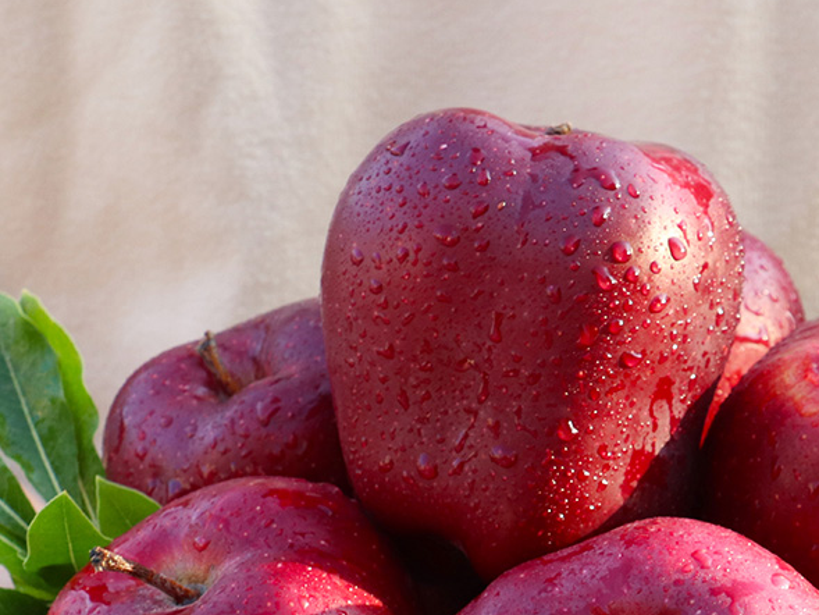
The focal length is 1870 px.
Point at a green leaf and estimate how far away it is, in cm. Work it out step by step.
Location: (70, 390)
Opposite edges: (28, 292), (89, 504)
Apparent size = sqrt((89 - 28)**2 + (504 - 292)**2) = 221 px
Actual size ~ 4.8 cm
Depth = focal length * actual size / apparent size = 1870 * 4.8 / 221 = 40.6 cm
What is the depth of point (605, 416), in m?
0.337
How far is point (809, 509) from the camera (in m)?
0.343
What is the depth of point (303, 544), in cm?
33.5
